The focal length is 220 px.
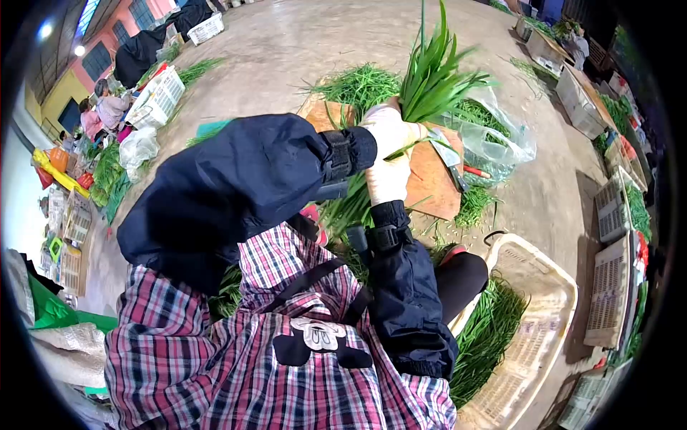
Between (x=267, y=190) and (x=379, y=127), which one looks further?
(x=379, y=127)

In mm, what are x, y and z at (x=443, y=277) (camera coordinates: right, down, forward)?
(216, 154, 398)

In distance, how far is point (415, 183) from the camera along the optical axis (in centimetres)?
64.5

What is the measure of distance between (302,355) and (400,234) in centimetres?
20.5

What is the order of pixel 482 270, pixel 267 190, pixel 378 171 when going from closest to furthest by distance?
1. pixel 267 190
2. pixel 378 171
3. pixel 482 270

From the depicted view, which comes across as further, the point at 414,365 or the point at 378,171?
the point at 378,171

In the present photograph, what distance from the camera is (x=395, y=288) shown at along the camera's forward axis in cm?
28.1

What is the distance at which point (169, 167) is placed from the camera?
151 millimetres

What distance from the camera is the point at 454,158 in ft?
2.201

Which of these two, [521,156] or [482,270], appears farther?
[521,156]

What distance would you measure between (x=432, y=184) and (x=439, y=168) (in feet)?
0.215

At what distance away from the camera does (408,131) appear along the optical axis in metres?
0.255

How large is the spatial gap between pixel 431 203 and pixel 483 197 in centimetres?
44.6

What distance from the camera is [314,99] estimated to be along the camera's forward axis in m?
1.255

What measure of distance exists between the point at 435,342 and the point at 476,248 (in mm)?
728

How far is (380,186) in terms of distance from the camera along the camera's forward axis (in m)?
0.310

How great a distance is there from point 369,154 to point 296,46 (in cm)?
202.3

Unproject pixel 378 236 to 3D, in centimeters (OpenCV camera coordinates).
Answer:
(5.9, 5.0, 31.9)

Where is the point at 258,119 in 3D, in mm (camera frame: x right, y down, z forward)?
(-75, -78, 188)

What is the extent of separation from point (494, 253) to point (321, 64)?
1665 millimetres

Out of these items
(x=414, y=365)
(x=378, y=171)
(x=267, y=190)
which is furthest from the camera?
(x=378, y=171)

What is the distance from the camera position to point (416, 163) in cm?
66.6

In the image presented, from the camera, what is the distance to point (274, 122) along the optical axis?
18.8cm
